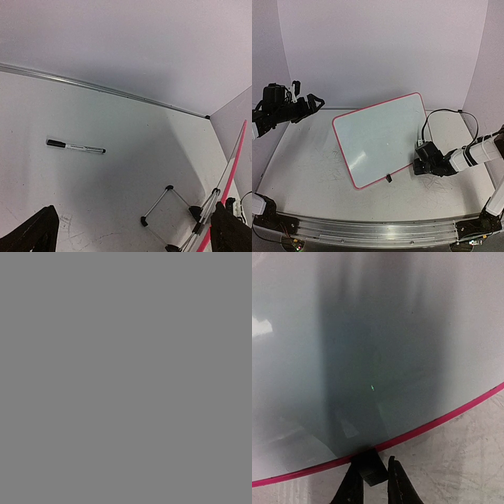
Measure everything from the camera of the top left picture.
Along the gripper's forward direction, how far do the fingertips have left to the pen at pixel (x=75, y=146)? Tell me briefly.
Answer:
Around 28.3 cm to go.
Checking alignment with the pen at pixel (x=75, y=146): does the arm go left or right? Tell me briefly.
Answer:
From what I can see, left.
